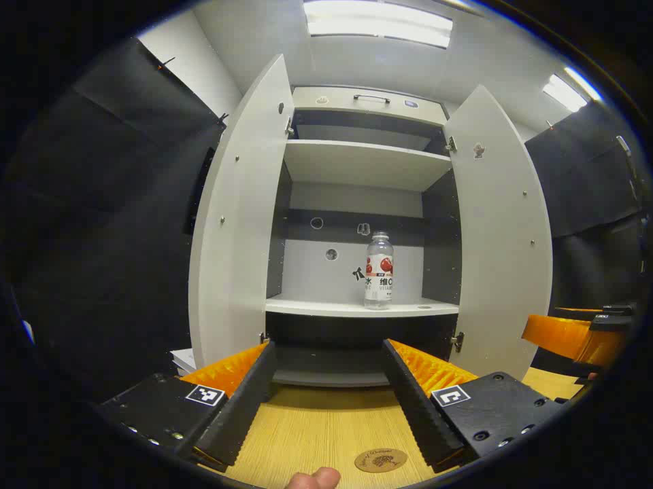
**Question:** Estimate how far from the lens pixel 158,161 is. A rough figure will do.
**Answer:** The depth is 61 centimeters.

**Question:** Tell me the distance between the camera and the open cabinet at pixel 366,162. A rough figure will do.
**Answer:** 58 centimeters or so.

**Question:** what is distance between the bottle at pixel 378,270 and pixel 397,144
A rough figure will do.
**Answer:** Looks like 53 centimeters.

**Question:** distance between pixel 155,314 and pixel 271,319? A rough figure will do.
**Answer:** Best guess: 53 centimeters.

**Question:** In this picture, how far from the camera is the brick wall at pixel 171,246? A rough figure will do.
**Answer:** No brick wall in view, so I can't say.

